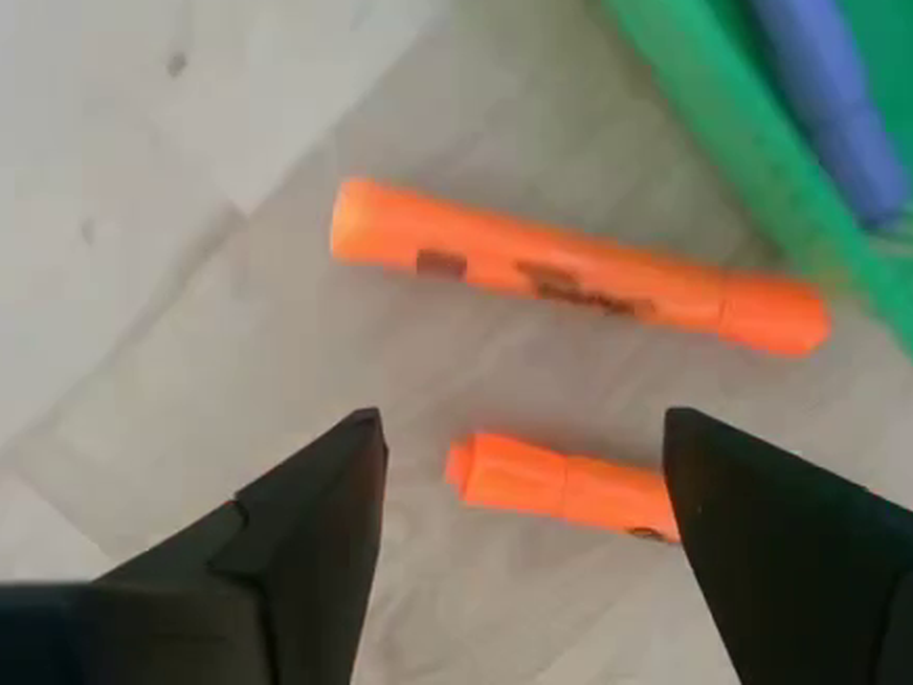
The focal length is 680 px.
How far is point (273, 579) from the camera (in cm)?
6.0
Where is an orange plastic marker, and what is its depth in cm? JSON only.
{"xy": [405, 231], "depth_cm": 15.0}
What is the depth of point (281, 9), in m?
0.163
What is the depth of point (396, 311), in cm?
17.5
